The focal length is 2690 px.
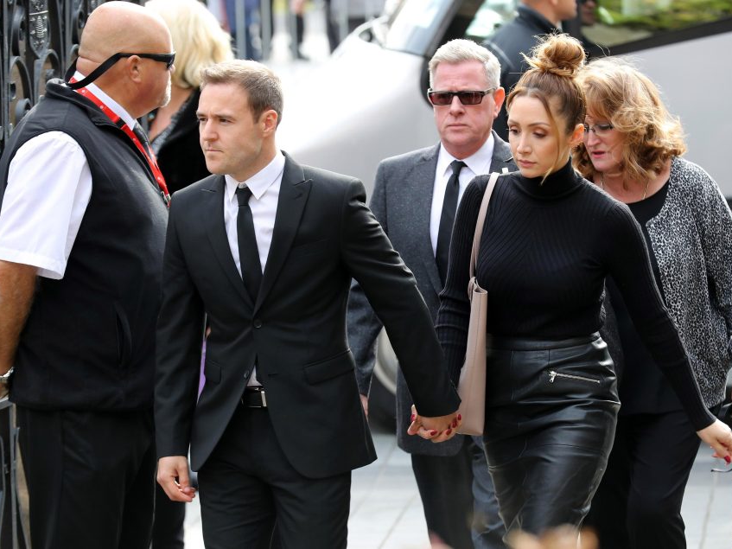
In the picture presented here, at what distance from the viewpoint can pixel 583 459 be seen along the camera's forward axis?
24.8ft

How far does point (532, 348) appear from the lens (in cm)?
772

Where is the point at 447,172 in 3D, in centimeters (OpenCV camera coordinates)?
(30, -37, 983)

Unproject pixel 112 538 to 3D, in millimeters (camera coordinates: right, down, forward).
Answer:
(-757, 788, 8043)

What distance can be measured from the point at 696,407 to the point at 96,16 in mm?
2176

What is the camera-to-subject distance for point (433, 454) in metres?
9.65

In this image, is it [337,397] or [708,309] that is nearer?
[337,397]

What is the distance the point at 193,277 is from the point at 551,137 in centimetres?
112

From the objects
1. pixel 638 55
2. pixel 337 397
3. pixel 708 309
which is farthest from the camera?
pixel 638 55

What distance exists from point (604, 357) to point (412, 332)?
683 mm

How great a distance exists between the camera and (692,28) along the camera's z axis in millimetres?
14515

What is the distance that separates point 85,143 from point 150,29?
27.9 inches

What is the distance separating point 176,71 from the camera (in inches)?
443

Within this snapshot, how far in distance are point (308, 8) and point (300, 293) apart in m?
45.0

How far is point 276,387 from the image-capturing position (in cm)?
728

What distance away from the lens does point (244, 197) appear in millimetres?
7381

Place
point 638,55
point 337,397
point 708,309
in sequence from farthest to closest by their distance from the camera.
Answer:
point 638,55 → point 708,309 → point 337,397

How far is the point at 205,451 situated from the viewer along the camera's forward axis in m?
7.31

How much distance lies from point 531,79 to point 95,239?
1.34 meters

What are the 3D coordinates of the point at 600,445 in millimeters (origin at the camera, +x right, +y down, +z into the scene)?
(672, 491, 7708)

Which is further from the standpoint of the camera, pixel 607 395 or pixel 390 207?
pixel 390 207

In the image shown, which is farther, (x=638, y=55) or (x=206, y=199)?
(x=638, y=55)

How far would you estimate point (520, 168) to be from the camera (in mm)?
7764
